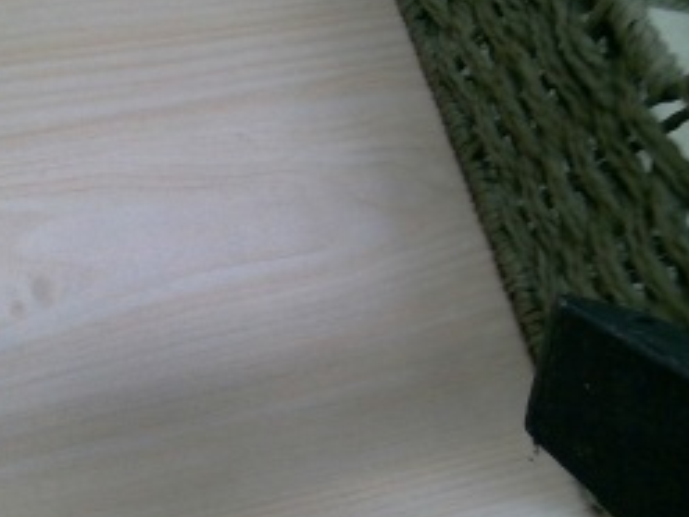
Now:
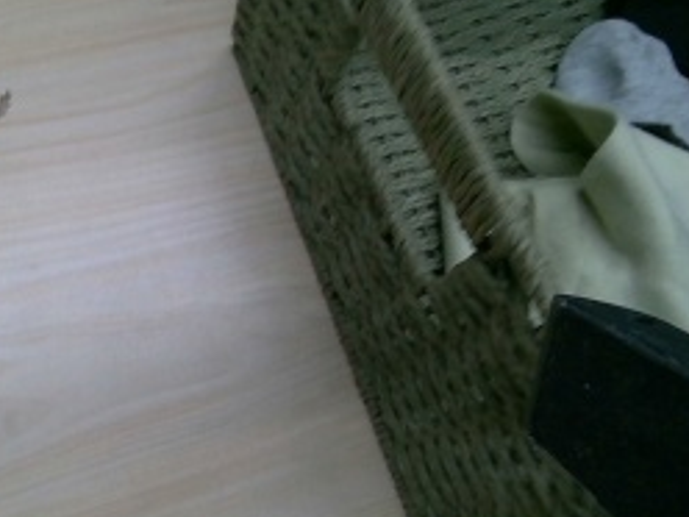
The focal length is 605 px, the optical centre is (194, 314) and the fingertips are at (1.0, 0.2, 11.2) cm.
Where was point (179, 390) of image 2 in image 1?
[264, 264]
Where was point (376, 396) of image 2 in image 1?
[532, 285]
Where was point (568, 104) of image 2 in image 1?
out of view
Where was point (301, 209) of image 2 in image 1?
[434, 47]
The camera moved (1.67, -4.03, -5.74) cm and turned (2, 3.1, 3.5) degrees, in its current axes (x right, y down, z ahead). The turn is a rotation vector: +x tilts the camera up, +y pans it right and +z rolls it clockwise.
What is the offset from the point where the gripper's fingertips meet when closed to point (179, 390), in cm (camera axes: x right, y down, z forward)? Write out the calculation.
Same point in image 1: (264, 264)
Lens distortion: small
Without the rotation = (264, 264) rotated by (-2, -3.1, -3.5) degrees = (228, 282)
Shift in y = 282 − 390 = -108 px
Pixels from centre = 282 − 314 = -32 px
Depth = (focal length × move down − pixels from centre × move ahead) / shift = (605 × (-4.03) − (-32) × (-5.74)) / (-108) = (-2438.15 − 183.68) / (-108) = -2621.83 / (-108) = 24.3 cm
Right of the camera = (x − centre x) × depth / focal length = (179 − 194) × 24.3 / 605 = -0.6 cm
Down from the camera = (y − centre y) × depth / focal length = (390 − 314) × 24.3 / 605 = 3.1 cm
Offset = (right, down, depth) − fingertips = (-0.6, 3.1, 24.3) − (1.0, 0.2, 11.2) = (-1.6, 2.9, 13.1) cm
Between the fingers? no
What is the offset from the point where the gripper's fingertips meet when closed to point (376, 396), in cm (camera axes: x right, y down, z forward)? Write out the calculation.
Same point in image 1: (532, 285)
Lens distortion: small
Without the rotation = (532, 285) rotated by (-2, -3.1, -3.5) degrees = (488, 288)
Shift in x = 488 − 376 = 112 px
Pixels from centre = 488 − 194 = 294 px
Depth = (focal length × move right − pixels from centre × move ahead) / shift = (605 × 1.67 − 294 × (-5.74)) / 112 = (1010.35 − (-1687.56)) / 112 = 2697.91 / 112 = 24.1 cm
Right of the camera = (x − centre x) × depth / focal length = (376 − 194) × 24.1 / 605 = 7.2 cm
Down from the camera = (y − centre y) × depth / focal length = (396 − 314) × 24.1 / 605 = 3.3 cm
Offset = (right, down, depth) − fingertips = (7.2, 3.3, 24.1) − (1.0, 0.2, 11.2) = (6.2, 3.1, 12.9) cm
Between the fingers? no
